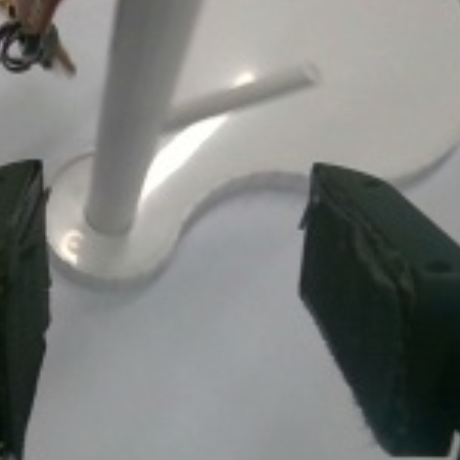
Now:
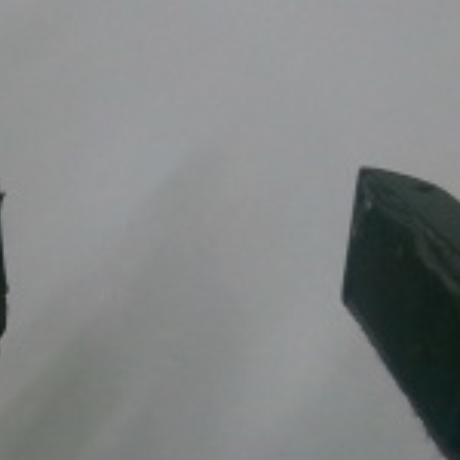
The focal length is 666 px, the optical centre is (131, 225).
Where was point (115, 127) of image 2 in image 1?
out of view
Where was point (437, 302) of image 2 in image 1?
on the gripper
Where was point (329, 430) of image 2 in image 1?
out of view
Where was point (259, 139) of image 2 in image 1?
out of view
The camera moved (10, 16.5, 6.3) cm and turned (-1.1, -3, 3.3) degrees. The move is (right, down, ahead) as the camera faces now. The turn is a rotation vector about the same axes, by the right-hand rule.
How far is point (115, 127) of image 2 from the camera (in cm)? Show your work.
Same point in image 1: out of view, so can't triangulate
Depth by eye ≈ 16.8 cm
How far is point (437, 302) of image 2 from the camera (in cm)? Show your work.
Same point in image 1: it moves with the camera, so can't triangulate
Depth by eye ≈ 8.4 cm
